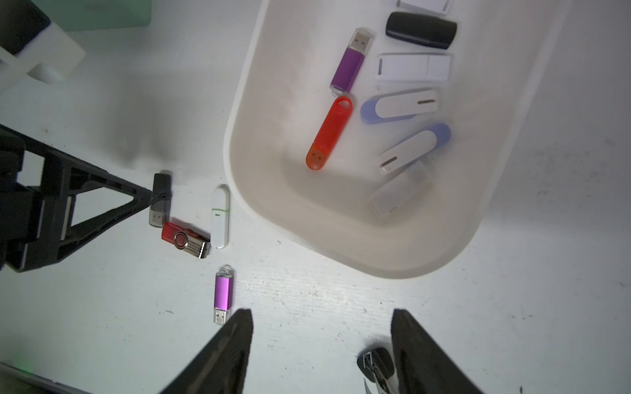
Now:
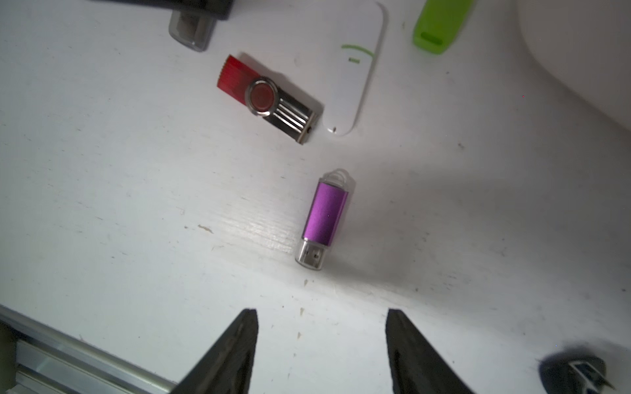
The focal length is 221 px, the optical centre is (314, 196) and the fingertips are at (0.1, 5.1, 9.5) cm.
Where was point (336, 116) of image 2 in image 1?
[216, 241]
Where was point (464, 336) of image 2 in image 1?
[314, 348]
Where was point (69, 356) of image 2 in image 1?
out of view
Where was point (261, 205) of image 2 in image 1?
[194, 292]
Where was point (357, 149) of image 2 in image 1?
[232, 253]
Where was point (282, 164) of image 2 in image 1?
[200, 268]
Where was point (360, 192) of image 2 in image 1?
[239, 274]
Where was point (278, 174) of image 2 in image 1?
[199, 273]
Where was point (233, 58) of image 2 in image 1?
[168, 222]
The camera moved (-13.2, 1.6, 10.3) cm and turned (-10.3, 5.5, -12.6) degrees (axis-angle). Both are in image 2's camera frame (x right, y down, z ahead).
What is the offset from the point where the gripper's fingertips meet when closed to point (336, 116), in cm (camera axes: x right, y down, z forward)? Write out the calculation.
Match in image 1: (216, 241)
Lens distortion: small
Corrected for the turn = (216, 241) rotated by (10.3, -5.5, 12.6) degrees = (187, 177)
Disparity in x = 187 - 336 = -149 px
Pixels from centre = 187 - 314 = -127 px
Depth = (focal length * move right - pixels from centre * move ahead) / disparity = (221 * (-13.2) - (-127) * 10.3) / (-149) = (-2917.2 - (-1308.1)) / (-149) = -1609.1 / (-149) = 10.8 cm
Right of the camera ~ 1.1 cm
Down from the camera ~ -3.6 cm
From the fingertips = (right, down, depth) - fingertips = (1.1, -3.6, 10.8) - (0.1, 5.1, 9.5) = (1.0, -8.7, 1.3) cm
Between the fingers? no
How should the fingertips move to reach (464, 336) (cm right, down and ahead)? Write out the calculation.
Match in image 1: (314, 348)
Lens distortion: small
Corrected for the turn = (314, 348) rotated by (10.3, -5.5, 12.6) degrees = (268, 291)
Disparity in x = 268 - 464 = -196 px
Pixels from centre = 268 - 314 = -46 px
Depth = (focal length * move right - pixels from centre * move ahead) / disparity = (221 * (-13.2) - (-46) * 10.3) / (-196) = (-2917.2 - (-473.8)) / (-196) = -2443.4 / (-196) = 12.5 cm
Right of the camera ~ 8.5 cm
Down from the camera ~ 7.4 cm
From the fingertips = (right, down, depth) - fingertips = (8.5, 7.4, 12.5) - (0.1, 5.1, 9.5) = (8.4, 2.3, 3.0) cm
Between the fingers? no
